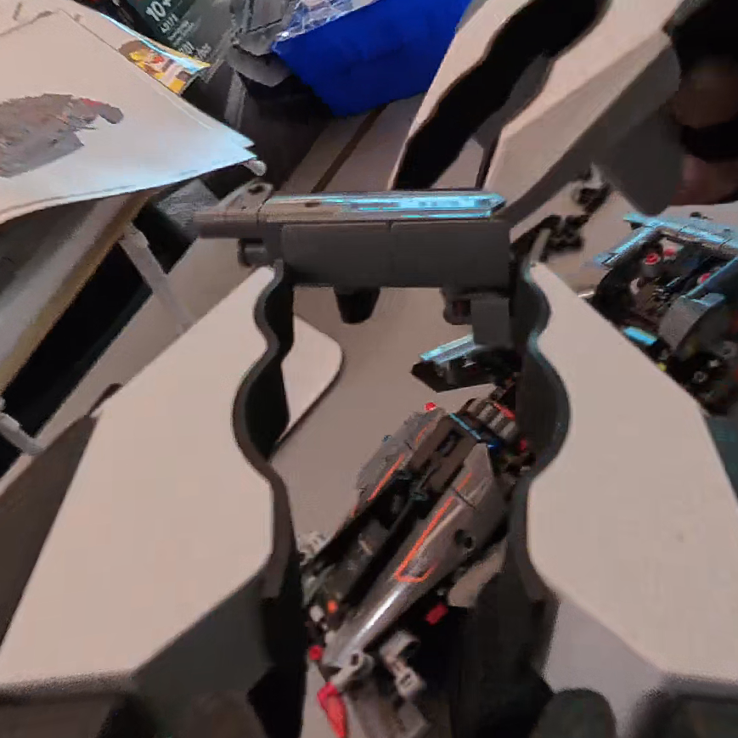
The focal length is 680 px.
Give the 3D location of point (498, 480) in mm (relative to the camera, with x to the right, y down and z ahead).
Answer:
(54, 44, 277)

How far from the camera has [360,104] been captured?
71.7 centimetres

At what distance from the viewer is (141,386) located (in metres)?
0.100

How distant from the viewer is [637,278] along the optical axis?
0.324m

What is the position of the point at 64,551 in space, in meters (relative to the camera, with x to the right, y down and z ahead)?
(-0.032, 0.019, 0.076)

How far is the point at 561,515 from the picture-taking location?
0.253ft

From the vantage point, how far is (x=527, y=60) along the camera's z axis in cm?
19.8

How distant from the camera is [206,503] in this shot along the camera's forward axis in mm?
81

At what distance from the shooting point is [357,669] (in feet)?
0.849

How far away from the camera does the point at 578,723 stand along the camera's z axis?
58 mm

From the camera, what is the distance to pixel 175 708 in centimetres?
6.7

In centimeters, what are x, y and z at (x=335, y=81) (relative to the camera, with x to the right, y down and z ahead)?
(-3.2, -29.9, 69.7)
